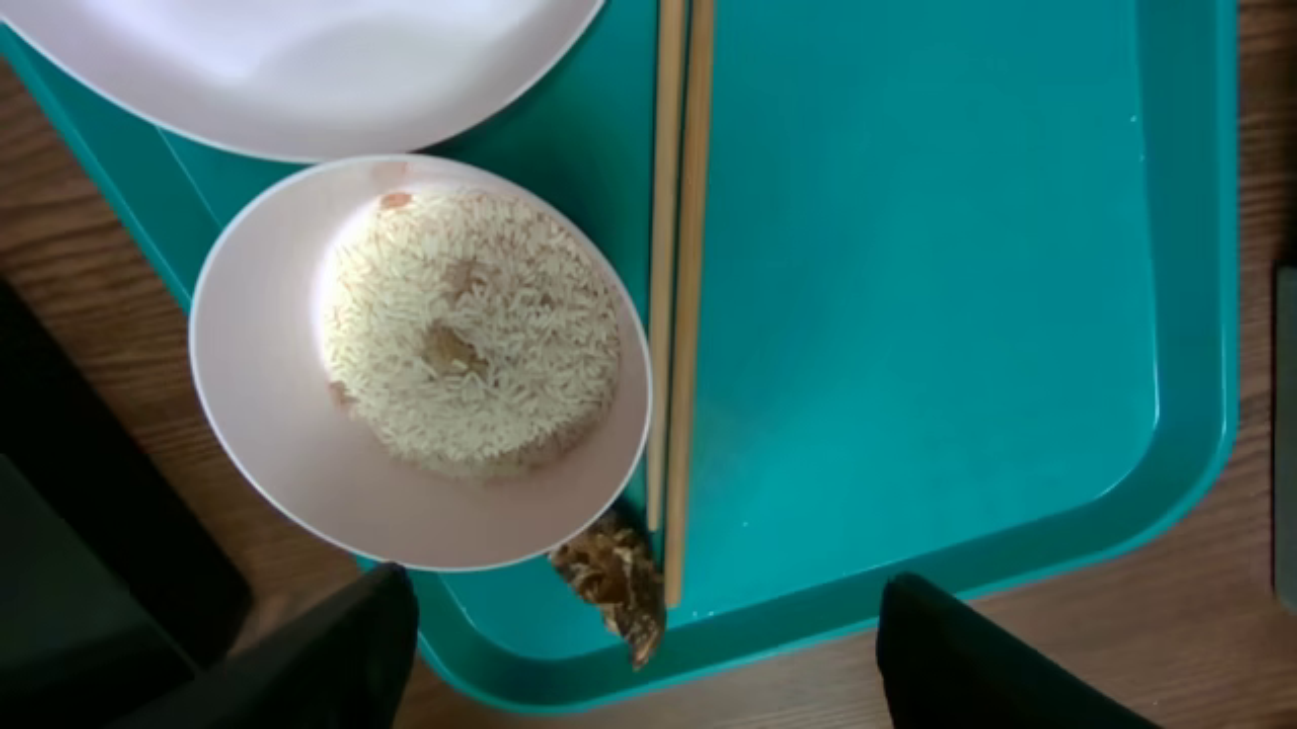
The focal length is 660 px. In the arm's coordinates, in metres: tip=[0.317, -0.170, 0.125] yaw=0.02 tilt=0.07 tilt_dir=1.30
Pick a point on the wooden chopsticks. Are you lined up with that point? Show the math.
Wooden chopsticks: pixel (679, 284)
Spot straight below the gripper: (641, 368)
Gap right in the image ≈ 0.012 m
Gap up in the image ≈ 0.013 m
Image right, in the arm's axes = (cos(yaw), sin(yaw)) = (cos(0.02), sin(0.02)) = (1.000, 0.020)
Image up, in the arm's axes = (-sin(yaw), cos(yaw)) = (-0.020, 1.000)
Move = gap right × image right + gap up × image up = 0.012 × (1.000, 0.020) + 0.013 × (-0.020, 1.000) = (0.012, 0.013) m
Target = tip + move = (0.317, -0.170) + (0.012, 0.013) = (0.329, -0.157) m
Length of the move = √(0.012² + 0.013²) = 0.018 m
Lined up (within 0.02 m)? 0.018 < 0.02, so yes
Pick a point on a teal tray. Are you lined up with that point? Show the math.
Teal tray: pixel (953, 304)
Spot straight below the gripper: (641, 368)
Gap right in the image ≈ 0.102 m
Gap up in the image ≈ 0.006 m
Image right, in the arm's axes = (cos(yaw), sin(yaw)) = (cos(0.02), sin(0.02)) = (1.000, 0.020)
Image up, in the arm's axes = (-sin(yaw), cos(yaw)) = (-0.020, 1.000)
Move = gap right × image right + gap up × image up = 0.102 × (1.000, 0.020) + 0.006 × (-0.020, 1.000) = (0.102, 0.008) m
Target = tip + move = (0.317, -0.170) + (0.102, 0.008) = (0.419, -0.162) m
Length of the move = √(0.102² + 0.008²) = 0.102 m
Lined up (within 0.02 m)? 0.102 ≥ 0.02, so no
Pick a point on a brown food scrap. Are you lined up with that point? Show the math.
Brown food scrap: pixel (617, 584)
Spot straight below the gripper: (641, 368)
Gap right in the image ≈ -0.008 m
Gap up in the image ≈ -0.093 m
Image right, in the arm's axes = (cos(yaw), sin(yaw)) = (cos(0.02), sin(0.02)) = (1.000, 0.020)
Image up, in the arm's axes = (-sin(yaw), cos(yaw)) = (-0.020, 1.000)
Move = gap right × image right + gap up × image up = -0.008 × (1.000, 0.020) + (-0.093) × (-0.020, 1.000) = (-0.006, -0.093) m
Target = tip + move = (0.317, -0.170) + (-0.006, -0.093) = (0.311, -0.263) m
Length of the move = √((-0.006)² + (-0.093)²) = 0.093 m
Lined up (within 0.02 m)? 0.093 ≥ 0.02, so no
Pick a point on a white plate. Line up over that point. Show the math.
White plate: pixel (304, 71)
Spot straight below the gripper: (641, 368)
Gap right in the image ≈ -0.093 m
Gap up in the image ≈ 0.073 m
Image right, in the arm's axes = (cos(yaw), sin(yaw)) = (cos(0.02), sin(0.02)) = (1.000, 0.020)
Image up, in the arm's axes = (-sin(yaw), cos(yaw)) = (-0.020, 1.000)
Move = gap right × image right + gap up × image up = -0.093 × (1.000, 0.020) + 0.073 × (-0.020, 1.000) = (-0.094, 0.071) m
Target = tip + move = (0.317, -0.170) + (-0.094, 0.071) = (0.223, -0.099) m
Length of the move = √((-0.094)² + 0.071²) = 0.118 m
Lined up before moving (within 0.02 m)? 0.118 ≥ 0.02, so no
